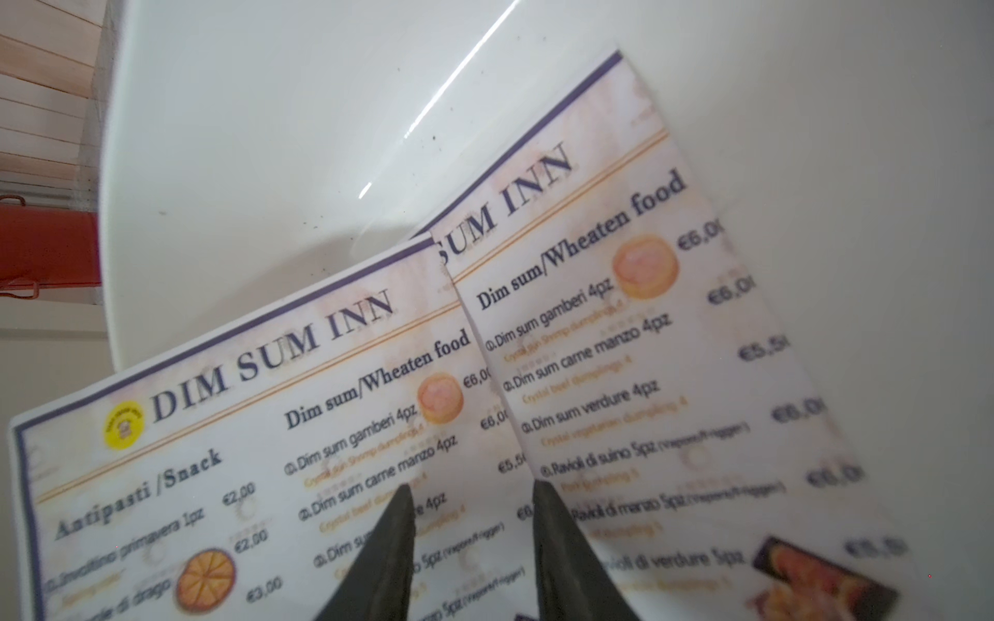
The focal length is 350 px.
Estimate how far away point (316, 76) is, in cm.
9.3
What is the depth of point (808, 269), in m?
0.065
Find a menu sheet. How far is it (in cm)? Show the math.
Location: (671, 415)
Edges: (534, 470), (782, 331)
Size in pixels = √((782 - 534)² + (470 - 331)²) = 284 px
True size ≈ 6.6 cm
Distance = focal length × true size / size in pixels = 350 × 6.6 / 284 = 8.1 cm
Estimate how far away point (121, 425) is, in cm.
10.0
